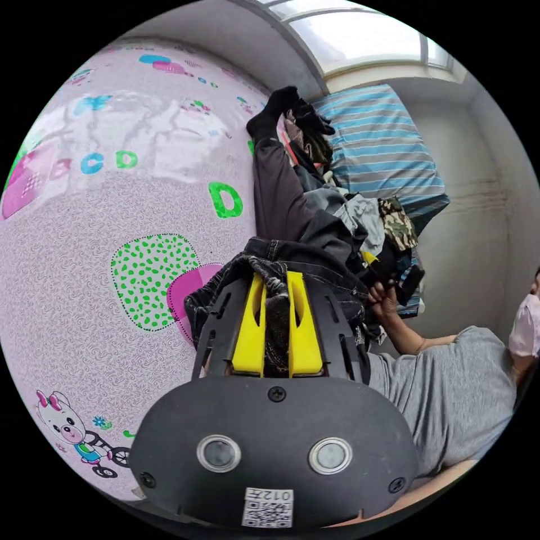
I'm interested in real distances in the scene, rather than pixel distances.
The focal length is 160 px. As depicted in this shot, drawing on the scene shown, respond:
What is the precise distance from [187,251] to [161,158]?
0.132 metres

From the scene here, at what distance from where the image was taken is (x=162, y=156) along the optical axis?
141mm

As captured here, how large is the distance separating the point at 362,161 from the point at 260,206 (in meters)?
0.783

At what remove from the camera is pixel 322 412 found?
0.040 metres

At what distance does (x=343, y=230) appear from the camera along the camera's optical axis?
30.5 centimetres

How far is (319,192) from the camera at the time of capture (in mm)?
341

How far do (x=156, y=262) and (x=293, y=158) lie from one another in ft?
1.766

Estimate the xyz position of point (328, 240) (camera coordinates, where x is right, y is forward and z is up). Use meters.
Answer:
(0.099, 0.272, 0.061)

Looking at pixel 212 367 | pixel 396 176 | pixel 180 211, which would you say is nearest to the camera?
pixel 212 367

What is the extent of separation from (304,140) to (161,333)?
30.59 inches

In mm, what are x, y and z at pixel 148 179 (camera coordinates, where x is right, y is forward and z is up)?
(-149, 134, 113)

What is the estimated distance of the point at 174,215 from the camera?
16.5cm

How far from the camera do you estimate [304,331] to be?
77 millimetres

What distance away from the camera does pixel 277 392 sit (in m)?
0.050

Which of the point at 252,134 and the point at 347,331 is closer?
the point at 347,331

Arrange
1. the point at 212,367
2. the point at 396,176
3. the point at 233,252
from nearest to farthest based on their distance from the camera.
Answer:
the point at 212,367, the point at 233,252, the point at 396,176

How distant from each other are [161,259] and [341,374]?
0.197 m

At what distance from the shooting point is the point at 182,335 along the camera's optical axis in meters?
0.162

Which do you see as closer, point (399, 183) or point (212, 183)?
point (212, 183)

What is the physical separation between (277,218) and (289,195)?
0.048m

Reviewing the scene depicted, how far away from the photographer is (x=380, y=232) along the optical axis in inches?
22.84

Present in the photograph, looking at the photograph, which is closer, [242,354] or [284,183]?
[242,354]

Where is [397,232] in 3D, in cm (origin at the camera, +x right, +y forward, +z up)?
(57.2, 58.6, 19.2)
